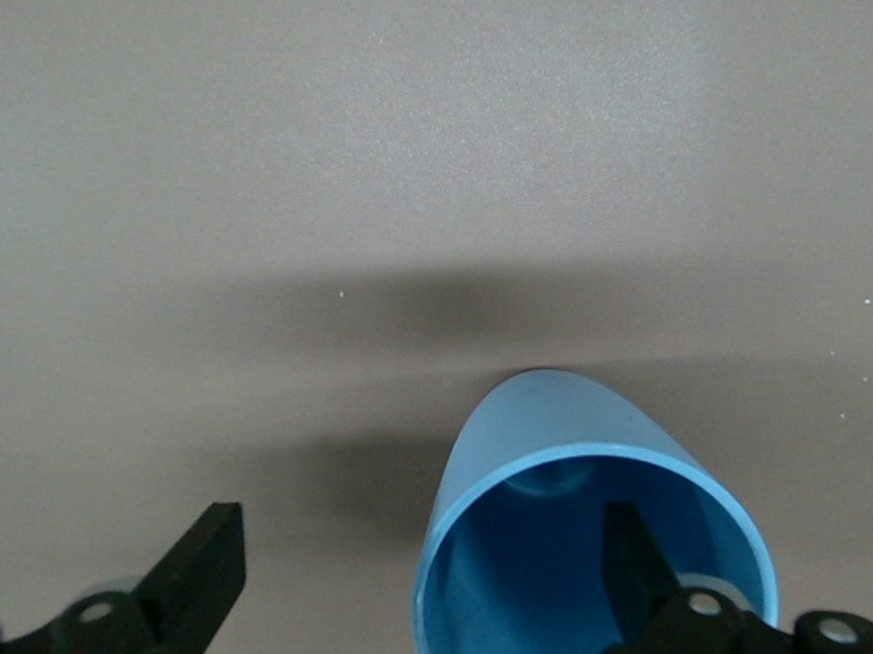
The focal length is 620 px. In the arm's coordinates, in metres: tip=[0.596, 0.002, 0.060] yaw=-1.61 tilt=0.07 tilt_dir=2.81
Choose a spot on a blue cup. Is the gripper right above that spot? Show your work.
Blue cup: at (541, 452)
Where the gripper would land: (425, 516)
Error right in the picture ≈ 0.028 m
Error up in the picture ≈ 0.028 m
Picture right, in the arm's axes = (cos(yaw), sin(yaw)) = (cos(-1.61), sin(-1.61)) = (-0.039, -0.999)
Picture up, in the arm's axes = (-sin(yaw), cos(yaw)) = (0.999, -0.039)
Move = error right × picture right + error up × picture up = 0.028 × (-0.039, -0.999) + 0.028 × (0.999, -0.039) = (0.027, -0.029) m
Target = tip + move = (0.596, 0.002) + (0.027, -0.029) = (0.623, -0.027) m
Length of the move = √(0.027² + (-0.029)²) = 0.040 m
Lined up (within 0.02 m)? 0.040 ≥ 0.02, so no
